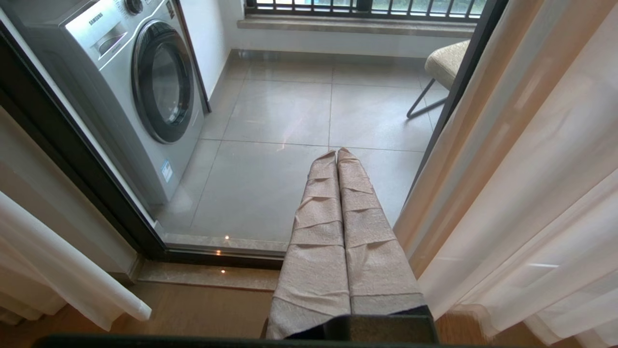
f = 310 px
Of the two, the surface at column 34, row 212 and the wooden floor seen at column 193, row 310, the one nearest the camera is the surface at column 34, row 212.
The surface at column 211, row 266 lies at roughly 46.3 inches from the camera.
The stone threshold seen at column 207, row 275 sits 45.5 inches from the camera.
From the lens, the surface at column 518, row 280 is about 33.6 inches away.
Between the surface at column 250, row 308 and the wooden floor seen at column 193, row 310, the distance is 7.8 inches.
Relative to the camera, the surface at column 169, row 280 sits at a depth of 44.9 inches.
